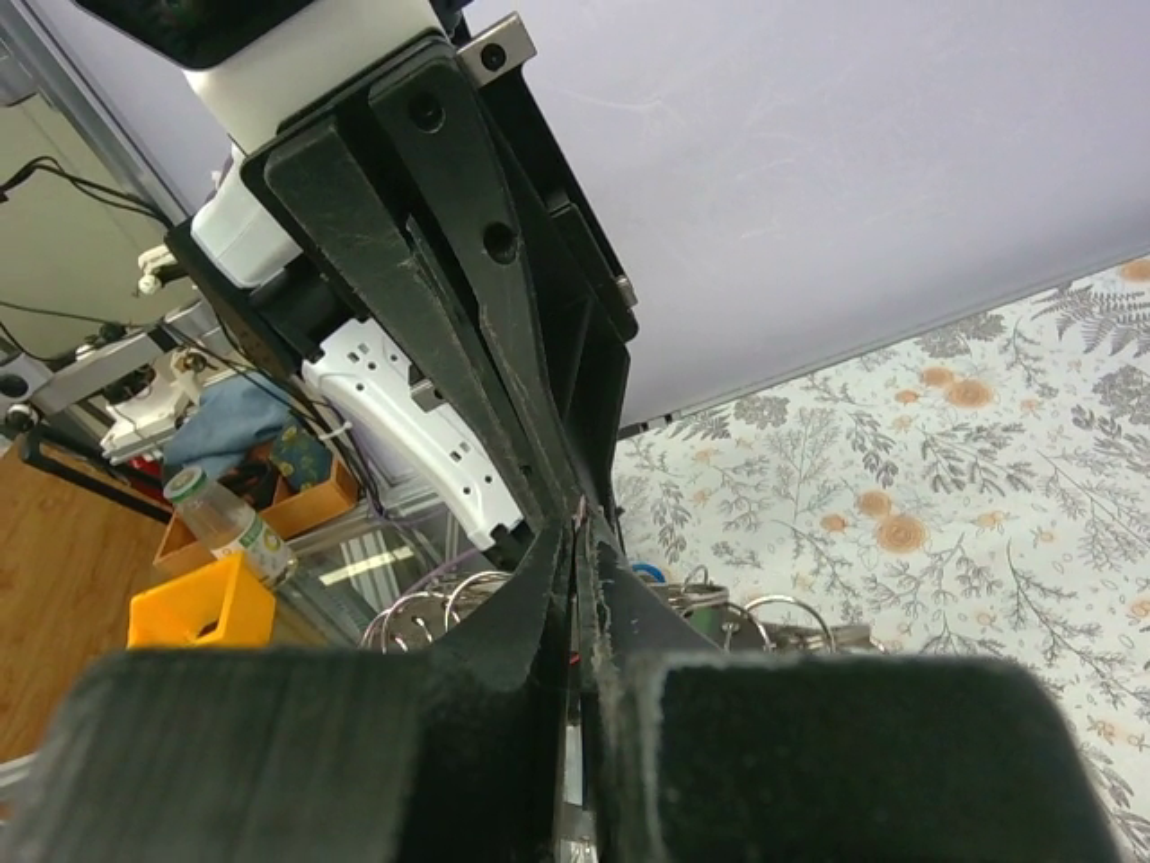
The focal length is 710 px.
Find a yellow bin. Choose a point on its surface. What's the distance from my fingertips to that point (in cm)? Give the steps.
Where the fingertips would meet: at (578, 527), depth ≈ 14.9 cm
Yellow bin: at (205, 610), depth ≈ 79.4 cm
Ahead = object depth - fingertip depth = 79.4 - 14.9 = 64.5 cm
Right of the fingertips ≈ -42.7 cm
Down from the fingertips ≈ 17.6 cm
Distance = √(ahead² + right² + down²) = √(64.5² + (-42.7)² + 17.6²) = 79.3 cm
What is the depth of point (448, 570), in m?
0.754
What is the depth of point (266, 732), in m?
0.032
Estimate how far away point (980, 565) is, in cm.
53.4
